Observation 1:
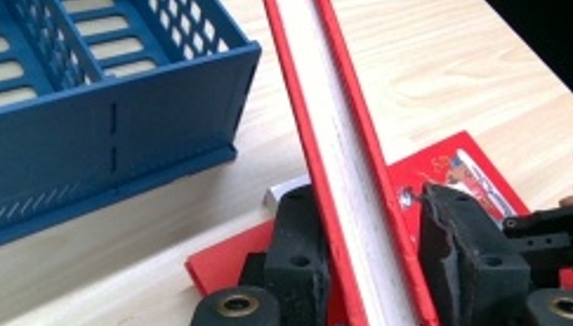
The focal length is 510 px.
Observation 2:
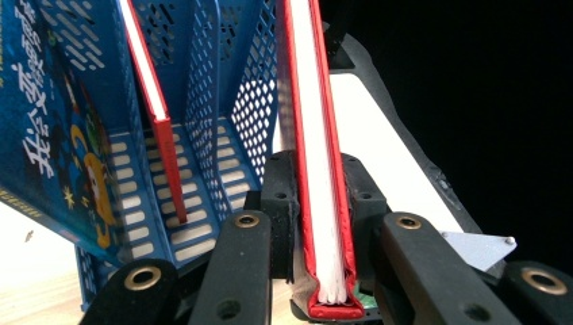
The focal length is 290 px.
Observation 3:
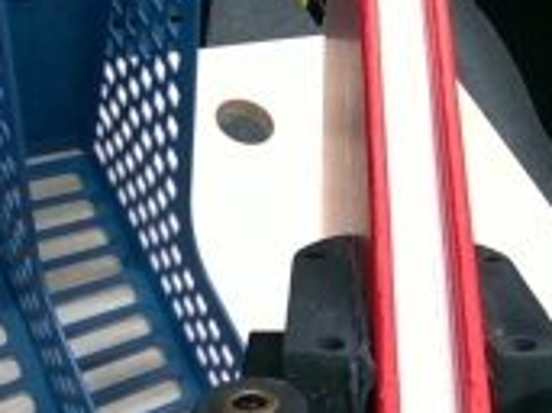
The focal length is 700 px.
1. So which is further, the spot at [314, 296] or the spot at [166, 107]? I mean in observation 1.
spot at [166, 107]
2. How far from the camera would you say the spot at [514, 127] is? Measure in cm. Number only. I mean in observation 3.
164.8
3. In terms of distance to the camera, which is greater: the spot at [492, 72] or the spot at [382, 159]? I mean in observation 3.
spot at [492, 72]
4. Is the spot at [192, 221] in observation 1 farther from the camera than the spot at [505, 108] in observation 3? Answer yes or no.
No.
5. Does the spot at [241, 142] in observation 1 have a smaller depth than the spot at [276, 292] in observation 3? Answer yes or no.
Yes.
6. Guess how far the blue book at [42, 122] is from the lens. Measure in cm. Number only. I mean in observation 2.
20.7
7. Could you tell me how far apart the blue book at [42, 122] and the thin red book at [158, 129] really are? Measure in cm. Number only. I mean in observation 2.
7.8
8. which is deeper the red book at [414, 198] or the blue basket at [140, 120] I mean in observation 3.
blue basket
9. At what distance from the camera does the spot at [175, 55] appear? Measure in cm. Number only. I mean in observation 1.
38.1
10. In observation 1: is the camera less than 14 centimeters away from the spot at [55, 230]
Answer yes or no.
No.
